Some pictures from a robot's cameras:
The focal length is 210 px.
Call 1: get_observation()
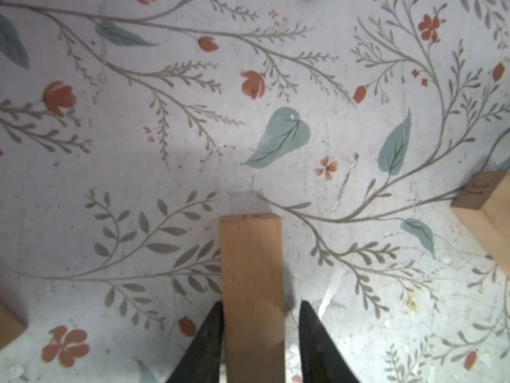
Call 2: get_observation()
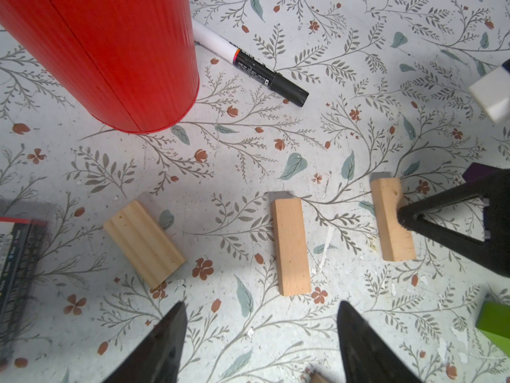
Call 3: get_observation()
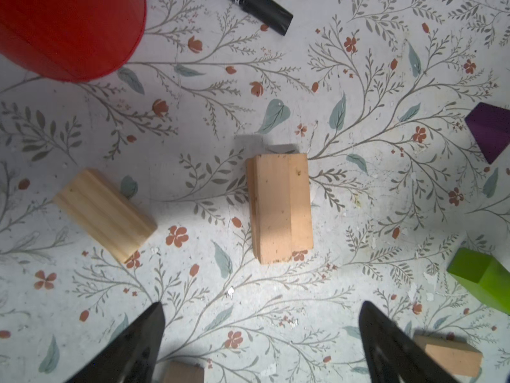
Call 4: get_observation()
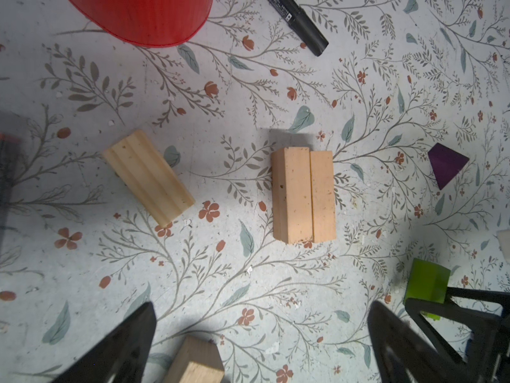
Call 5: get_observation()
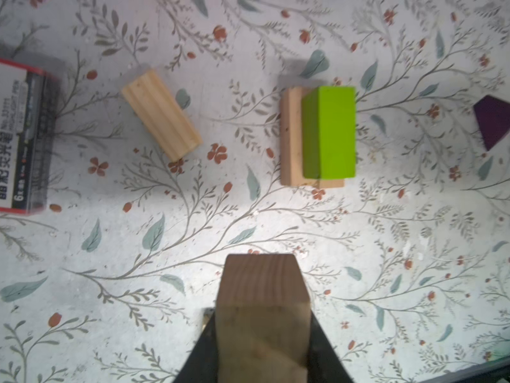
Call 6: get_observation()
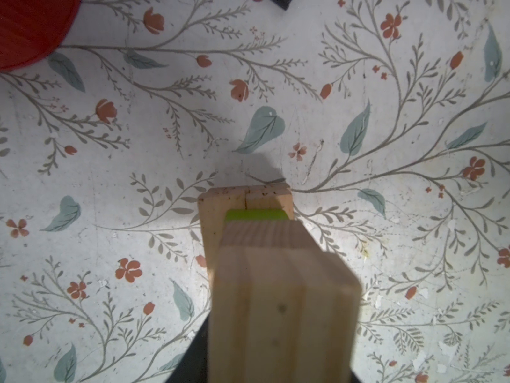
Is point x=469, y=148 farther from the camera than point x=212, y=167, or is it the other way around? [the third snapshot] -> Point x=469, y=148, I'd say.
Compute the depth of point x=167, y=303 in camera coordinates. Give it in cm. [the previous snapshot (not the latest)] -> Its depth is about 19.5 cm.
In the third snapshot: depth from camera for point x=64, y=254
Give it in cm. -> Approximately 16.1 cm.
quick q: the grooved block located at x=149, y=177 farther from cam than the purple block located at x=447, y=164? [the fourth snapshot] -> no
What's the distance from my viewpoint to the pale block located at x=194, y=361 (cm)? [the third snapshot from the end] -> It's roughly 15.2 cm from the lens.
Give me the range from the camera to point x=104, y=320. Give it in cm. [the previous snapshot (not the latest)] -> The depth is 18.5 cm.
